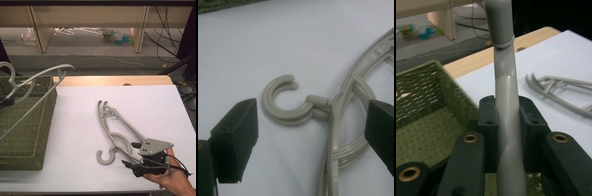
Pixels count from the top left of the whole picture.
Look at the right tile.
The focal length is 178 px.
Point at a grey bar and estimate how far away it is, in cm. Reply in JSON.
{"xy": [506, 123], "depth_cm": 9.3}
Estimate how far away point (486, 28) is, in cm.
214.5
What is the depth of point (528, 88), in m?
0.491
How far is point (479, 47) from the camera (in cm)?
184.0
